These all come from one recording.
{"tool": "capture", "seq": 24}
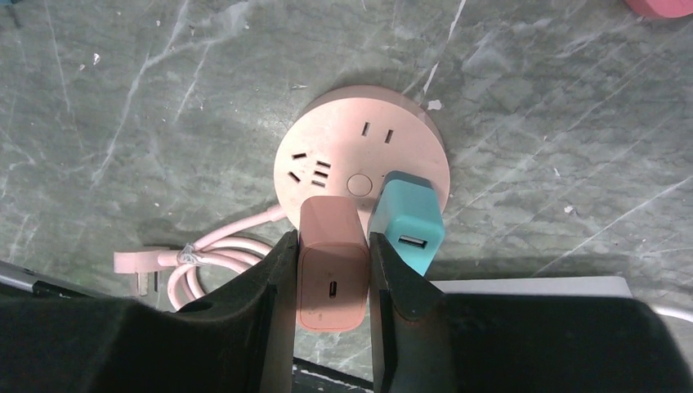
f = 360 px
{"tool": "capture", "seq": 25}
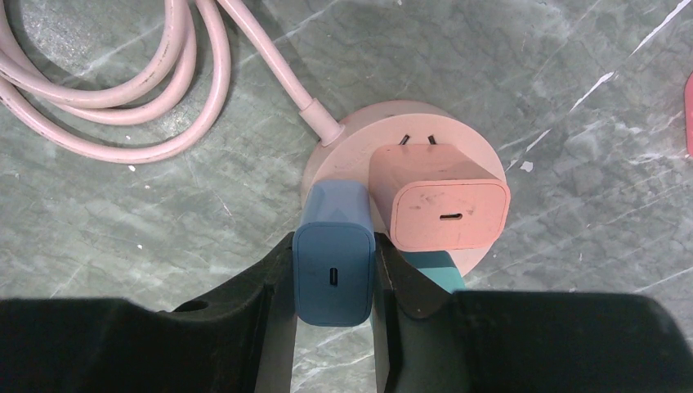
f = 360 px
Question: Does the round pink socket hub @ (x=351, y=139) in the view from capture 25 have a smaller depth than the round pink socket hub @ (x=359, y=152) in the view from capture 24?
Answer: yes

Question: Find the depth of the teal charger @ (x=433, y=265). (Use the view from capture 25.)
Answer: 14.1cm

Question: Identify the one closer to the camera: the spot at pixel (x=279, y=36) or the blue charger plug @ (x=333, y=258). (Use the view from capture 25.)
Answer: the blue charger plug @ (x=333, y=258)

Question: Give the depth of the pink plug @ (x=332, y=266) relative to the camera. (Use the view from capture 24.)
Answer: 13.0cm

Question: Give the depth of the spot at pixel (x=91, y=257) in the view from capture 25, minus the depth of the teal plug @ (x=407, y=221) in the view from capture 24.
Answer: 3.5cm

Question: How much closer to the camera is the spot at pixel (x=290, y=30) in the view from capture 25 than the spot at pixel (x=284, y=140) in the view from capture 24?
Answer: 3.9cm

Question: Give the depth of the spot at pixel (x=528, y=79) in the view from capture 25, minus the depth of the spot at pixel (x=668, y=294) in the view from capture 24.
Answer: -6.7cm

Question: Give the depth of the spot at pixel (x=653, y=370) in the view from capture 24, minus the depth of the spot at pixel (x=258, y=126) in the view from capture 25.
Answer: -14.2cm

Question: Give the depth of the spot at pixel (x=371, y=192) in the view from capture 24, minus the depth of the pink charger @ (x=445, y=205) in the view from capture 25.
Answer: 7.9cm

